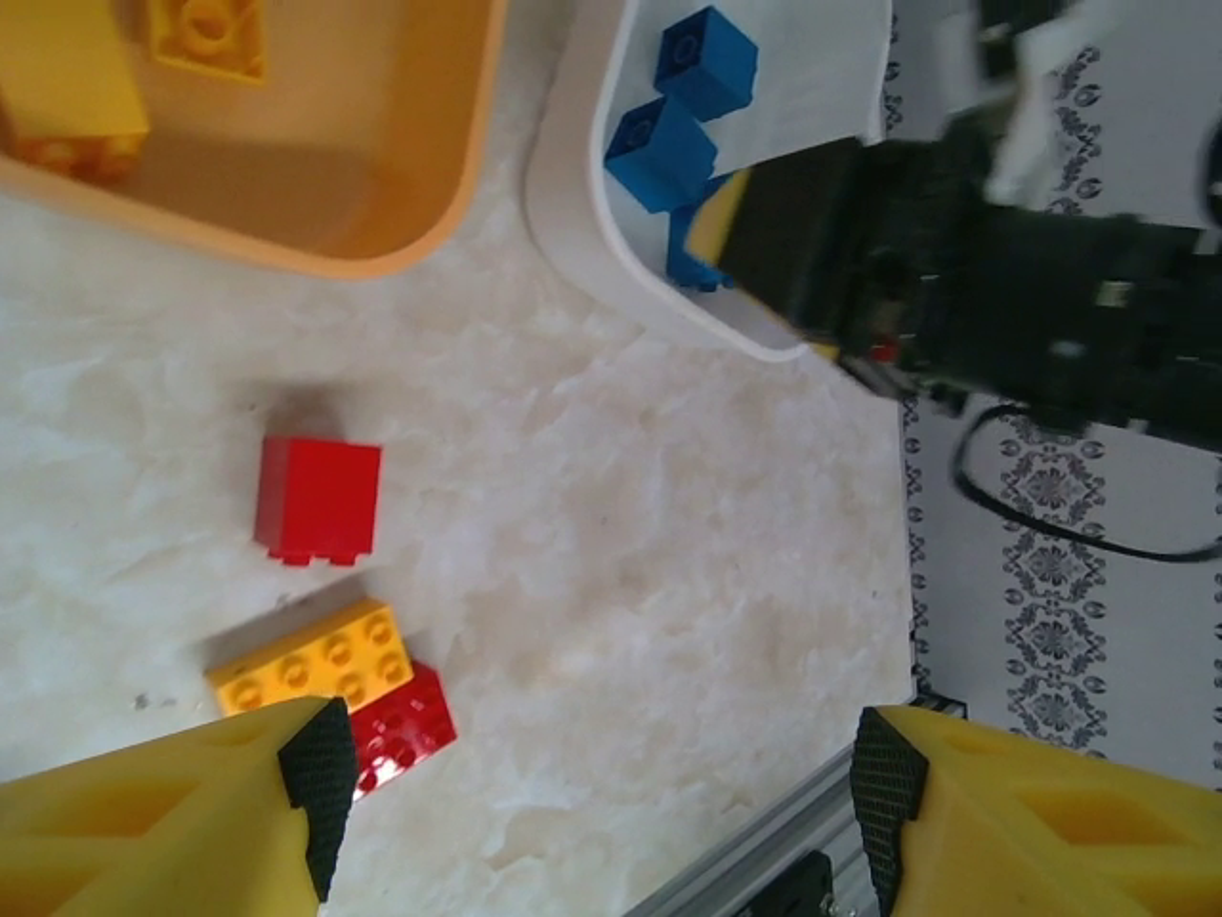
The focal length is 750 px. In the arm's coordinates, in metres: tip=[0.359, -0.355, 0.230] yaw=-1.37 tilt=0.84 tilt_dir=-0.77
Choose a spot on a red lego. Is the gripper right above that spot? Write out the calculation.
Red lego: at (319, 501)
Spot straight below the gripper: (180, 555)
Offset right in the image ≈ 0.034 m
Offset up in the image ≈ 0.019 m
Image right, in the arm's axes = (cos(yaw), sin(yaw)) = (cos(-1.37), sin(-1.37)) = (0.199, -0.980)
Image up, in the arm's axes = (-sin(yaw), cos(yaw)) = (0.980, 0.199)
Move = offset right × image right + offset up × image up = 0.034 × (0.199, -0.980) + 0.019 × (0.980, 0.199) = (0.025, -0.030) m
Goal = tip + move = (0.359, -0.355) + (0.025, -0.030) = (0.384, -0.385) m
Distance to move = √(0.025² + (-0.030)²) = 0.039 m
Lined up (within 0.02 m)? 0.039 ≥ 0.02, so no
